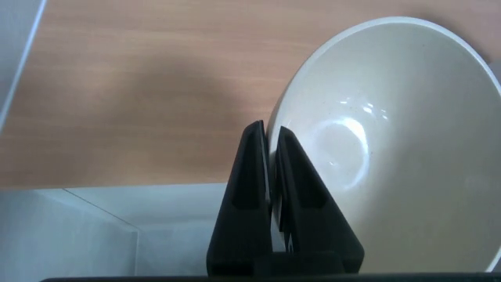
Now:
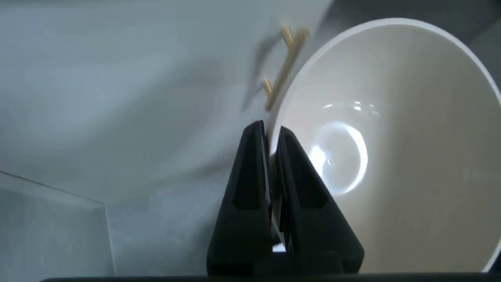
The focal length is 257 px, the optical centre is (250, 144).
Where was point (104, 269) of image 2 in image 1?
out of view
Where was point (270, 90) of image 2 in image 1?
hidden
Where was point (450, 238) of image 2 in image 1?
out of view
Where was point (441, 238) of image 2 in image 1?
out of view
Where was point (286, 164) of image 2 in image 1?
on the gripper
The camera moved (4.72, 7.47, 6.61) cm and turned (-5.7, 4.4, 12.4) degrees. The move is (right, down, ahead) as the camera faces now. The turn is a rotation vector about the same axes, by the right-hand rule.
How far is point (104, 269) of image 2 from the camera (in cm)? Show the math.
Same point in image 1: out of view, so can't triangulate
Estimated depth ≈ 67.2 cm
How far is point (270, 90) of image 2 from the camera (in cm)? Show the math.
Same point in image 1: hidden, so can't triangulate
Estimated depth ≈ 33.9 cm
